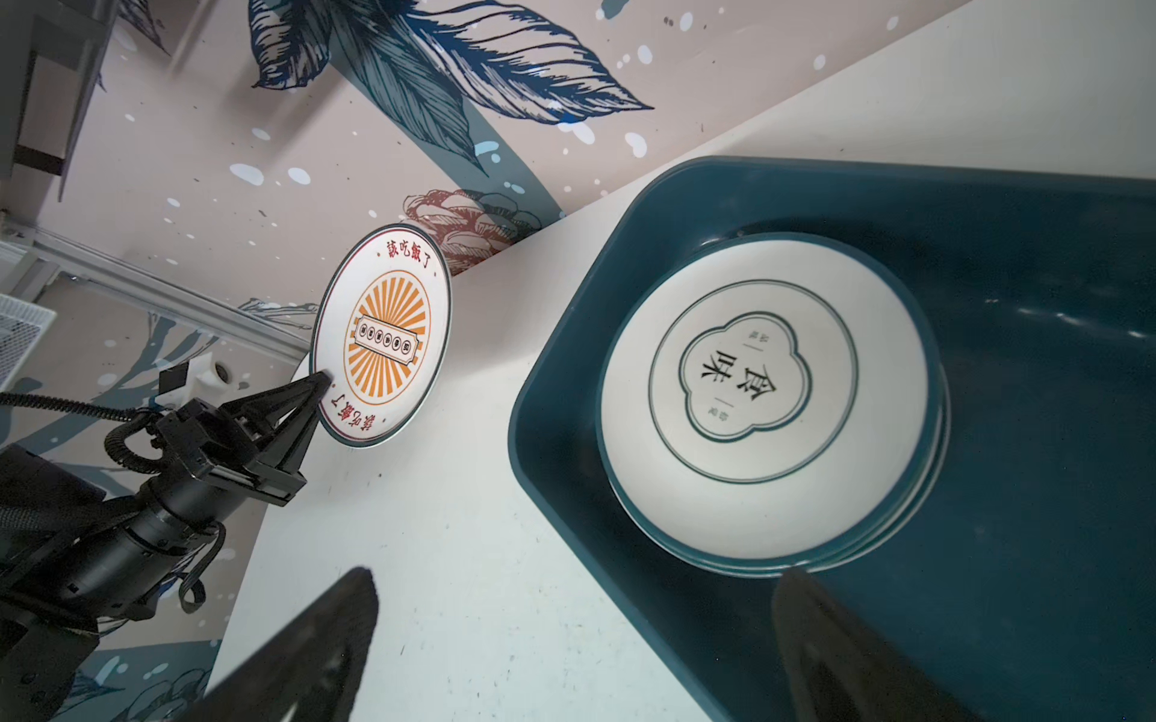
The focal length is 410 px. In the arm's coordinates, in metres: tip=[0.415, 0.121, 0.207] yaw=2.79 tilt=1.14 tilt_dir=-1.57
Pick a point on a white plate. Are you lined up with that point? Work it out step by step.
White plate: at (772, 427)
Spot straight below the gripper: (775, 606)
Error right in the picture ≈ 0.029 m
Error up in the picture ≈ 0.077 m
Picture right, in the arm's axes = (cos(yaw), sin(yaw)) = (cos(2.79), sin(2.79)) = (-0.939, 0.344)
Picture up, in the arm's axes = (-sin(yaw), cos(yaw)) = (-0.344, -0.939)
Move = error right × picture right + error up × picture up = 0.029 × (-0.939, 0.344) + 0.077 × (-0.344, -0.939) = (-0.054, -0.062) m
Target = tip + move = (0.415, 0.121) + (-0.054, -0.062) = (0.361, 0.059) m
Distance to move = √((-0.054)² + (-0.062)²) = 0.082 m
Lined up (within 0.02 m)? 0.082 ≥ 0.02, so no
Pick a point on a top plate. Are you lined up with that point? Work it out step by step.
Top plate: at (383, 319)
Spot straight below the gripper: (775, 606)
Error right in the picture ≈ -0.237 m
Error up in the picture ≈ 0.205 m
Picture right, in the arm's axes = (cos(yaw), sin(yaw)) = (cos(2.79), sin(2.79)) = (-0.939, 0.344)
Picture up, in the arm's axes = (-sin(yaw), cos(yaw)) = (-0.344, -0.939)
Move = error right × picture right + error up × picture up = -0.237 × (-0.939, 0.344) + 0.205 × (-0.344, -0.939) = (0.152, -0.274) m
Target = tip + move = (0.415, 0.121) + (0.152, -0.274) = (0.567, -0.153) m
Distance to move = √(0.152² + (-0.274)²) = 0.313 m
Lined up (within 0.02 m)? 0.313 ≥ 0.02, so no
